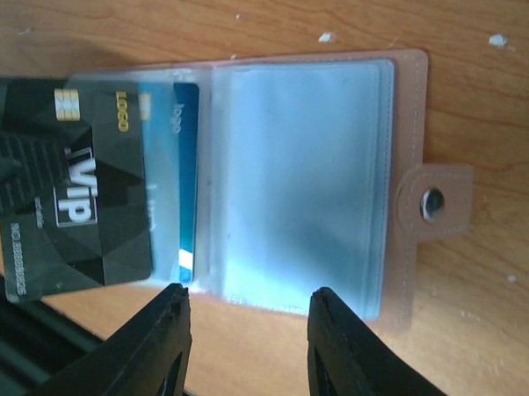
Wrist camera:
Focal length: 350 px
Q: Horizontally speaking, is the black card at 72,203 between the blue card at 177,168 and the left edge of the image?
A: Yes
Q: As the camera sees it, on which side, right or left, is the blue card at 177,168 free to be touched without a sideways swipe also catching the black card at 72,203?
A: Right
